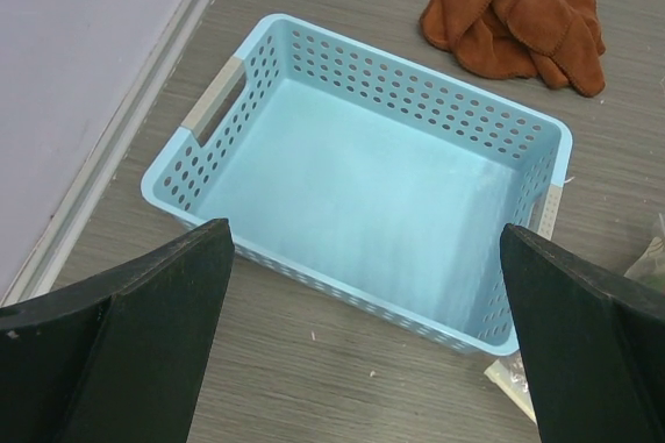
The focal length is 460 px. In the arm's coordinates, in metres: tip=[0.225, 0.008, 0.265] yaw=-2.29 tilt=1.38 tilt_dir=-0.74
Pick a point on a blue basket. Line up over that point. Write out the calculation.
Blue basket: at (367, 176)
Spot straight below the gripper: (338, 346)
Gap right in the picture ≈ 0.022 m
Gap up in the picture ≈ 0.157 m
Picture right, in the arm's axes = (cos(yaw), sin(yaw)) = (cos(-2.29), sin(-2.29)) = (-0.659, -0.752)
Picture up, in the arm's axes = (-sin(yaw), cos(yaw)) = (0.752, -0.659)
Move = gap right × picture right + gap up × picture up = 0.022 × (-0.659, -0.752) + 0.157 × (0.752, -0.659) = (0.104, -0.120) m
New position = tip + move = (0.225, 0.008) + (0.104, -0.120) = (0.329, -0.112) m
Distance to move = √(0.104² + (-0.120)²) = 0.159 m
Lined up to begin with (within 0.02 m)? 0.159 ≥ 0.02, so no
